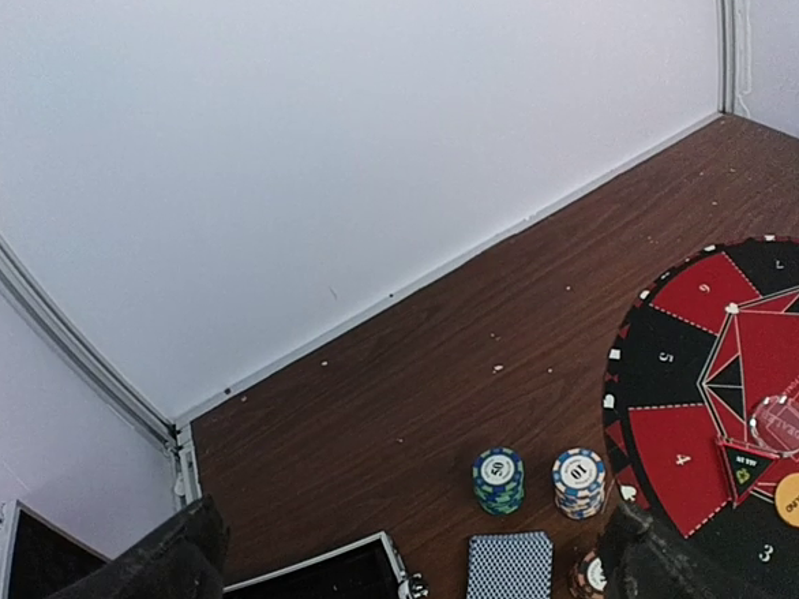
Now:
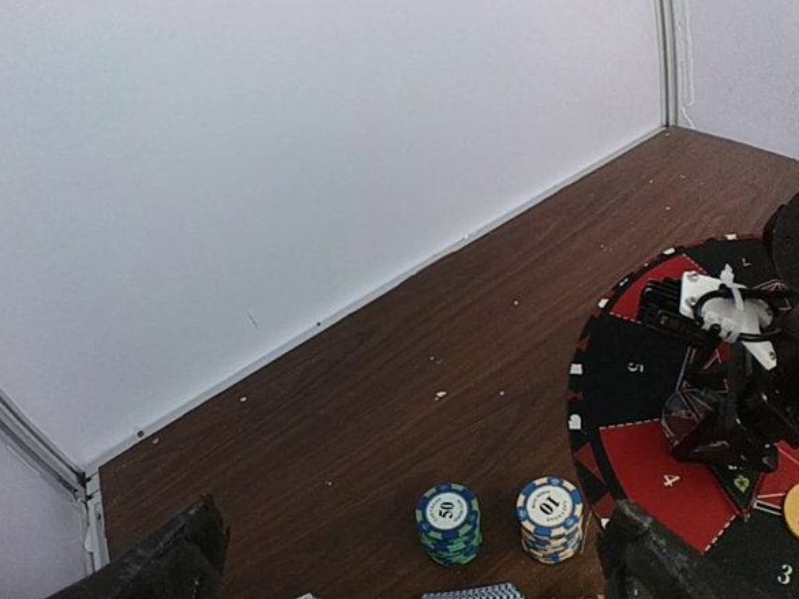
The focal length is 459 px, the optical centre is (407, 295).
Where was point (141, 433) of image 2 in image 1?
[228, 390]
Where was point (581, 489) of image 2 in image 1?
[607, 460]
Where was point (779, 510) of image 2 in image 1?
[771, 498]
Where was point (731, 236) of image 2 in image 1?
[770, 237]
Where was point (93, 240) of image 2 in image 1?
[191, 226]
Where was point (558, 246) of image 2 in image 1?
[610, 235]
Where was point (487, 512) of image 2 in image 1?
[530, 471]
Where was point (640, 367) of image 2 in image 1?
[670, 357]
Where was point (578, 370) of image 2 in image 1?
[617, 355]
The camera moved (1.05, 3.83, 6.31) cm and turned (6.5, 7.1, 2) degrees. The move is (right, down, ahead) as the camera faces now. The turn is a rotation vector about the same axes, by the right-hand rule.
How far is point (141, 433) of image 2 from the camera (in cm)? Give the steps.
In image 1: (228, 390)
Lens distortion: too large to triangulate
Depth by eye ≈ 47.3 cm
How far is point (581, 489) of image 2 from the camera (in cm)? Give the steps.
In image 1: (607, 460)
Lens distortion: too large to triangulate
Depth by eye ≈ 30.1 cm
